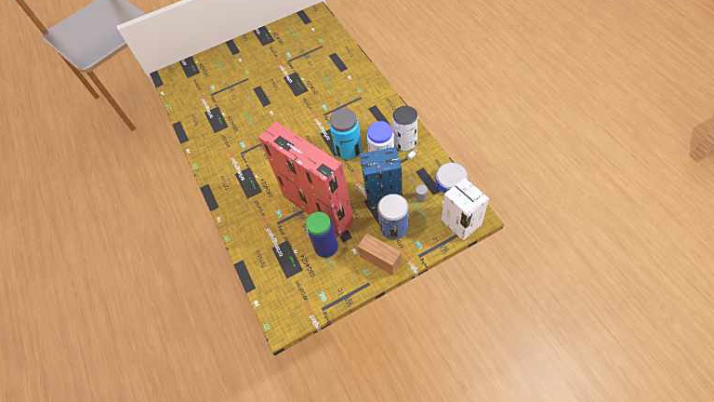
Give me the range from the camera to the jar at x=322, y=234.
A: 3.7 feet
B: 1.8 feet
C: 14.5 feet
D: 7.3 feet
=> A
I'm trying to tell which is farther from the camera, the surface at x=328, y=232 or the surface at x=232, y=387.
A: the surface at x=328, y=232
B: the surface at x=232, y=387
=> B
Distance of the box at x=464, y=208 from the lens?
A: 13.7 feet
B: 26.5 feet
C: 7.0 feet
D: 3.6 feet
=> D
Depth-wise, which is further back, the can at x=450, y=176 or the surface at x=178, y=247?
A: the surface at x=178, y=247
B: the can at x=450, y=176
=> A
